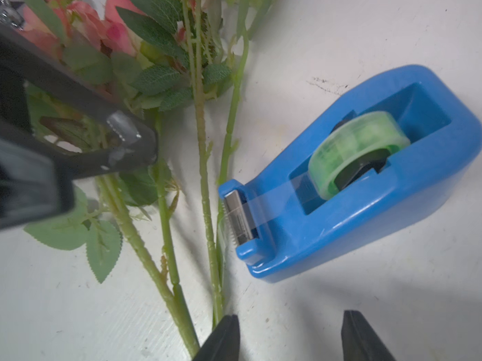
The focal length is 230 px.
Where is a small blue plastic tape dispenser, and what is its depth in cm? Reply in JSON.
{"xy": [372, 168], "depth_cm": 9.3}
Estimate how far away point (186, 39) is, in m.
0.17
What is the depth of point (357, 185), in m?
0.09
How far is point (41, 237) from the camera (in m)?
0.17
